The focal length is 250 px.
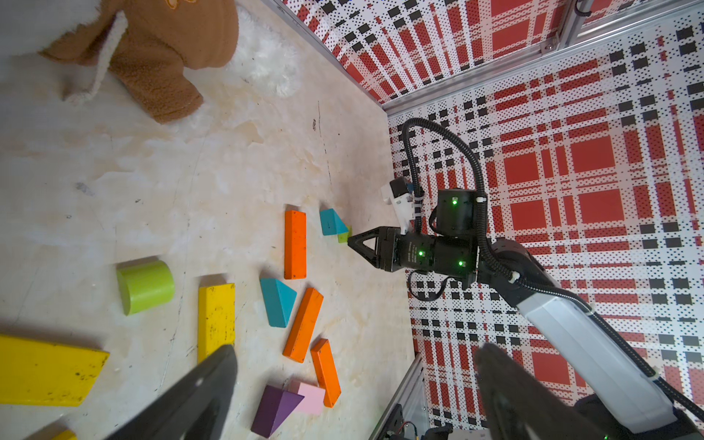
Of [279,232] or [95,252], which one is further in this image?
[279,232]

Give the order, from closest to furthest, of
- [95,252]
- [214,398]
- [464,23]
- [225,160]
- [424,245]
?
[214,398]
[95,252]
[225,160]
[424,245]
[464,23]

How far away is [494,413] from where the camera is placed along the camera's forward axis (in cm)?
8.3

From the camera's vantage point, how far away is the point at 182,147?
0.24m

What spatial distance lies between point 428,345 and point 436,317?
0.09 meters

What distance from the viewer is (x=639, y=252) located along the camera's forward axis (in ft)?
1.73

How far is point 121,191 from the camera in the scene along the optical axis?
7.73 inches

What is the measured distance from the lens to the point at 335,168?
47.3cm

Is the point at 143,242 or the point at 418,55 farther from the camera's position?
the point at 418,55

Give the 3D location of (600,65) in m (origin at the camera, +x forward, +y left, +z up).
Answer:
(0.562, -0.558, 0.326)

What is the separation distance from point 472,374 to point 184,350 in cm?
73.8

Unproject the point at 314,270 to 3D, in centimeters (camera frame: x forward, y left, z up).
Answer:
(38.8, 6.3, -7.7)

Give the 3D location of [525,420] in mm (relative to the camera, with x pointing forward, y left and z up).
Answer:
(68, -47, -52)

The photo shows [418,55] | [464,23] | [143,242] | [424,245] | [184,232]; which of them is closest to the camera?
[143,242]

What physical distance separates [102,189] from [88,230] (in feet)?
0.10

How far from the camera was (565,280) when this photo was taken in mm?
591

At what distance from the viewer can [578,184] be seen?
579mm

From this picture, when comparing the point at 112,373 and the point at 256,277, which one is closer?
the point at 112,373

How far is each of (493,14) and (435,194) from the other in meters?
0.40

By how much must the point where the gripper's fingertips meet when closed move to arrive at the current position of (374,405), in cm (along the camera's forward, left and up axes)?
(39.9, -3.7, -30.1)

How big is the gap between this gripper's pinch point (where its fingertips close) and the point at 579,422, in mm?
65

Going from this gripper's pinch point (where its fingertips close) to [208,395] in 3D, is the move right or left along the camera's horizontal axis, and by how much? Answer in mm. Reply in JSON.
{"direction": "left", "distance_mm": 48}

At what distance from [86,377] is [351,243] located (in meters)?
0.33

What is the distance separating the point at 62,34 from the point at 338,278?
0.39 meters

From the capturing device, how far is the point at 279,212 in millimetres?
339

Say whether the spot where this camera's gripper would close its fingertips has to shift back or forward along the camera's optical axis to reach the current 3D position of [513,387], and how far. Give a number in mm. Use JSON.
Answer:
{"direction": "back", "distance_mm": 23}

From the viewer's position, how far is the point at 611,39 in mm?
550
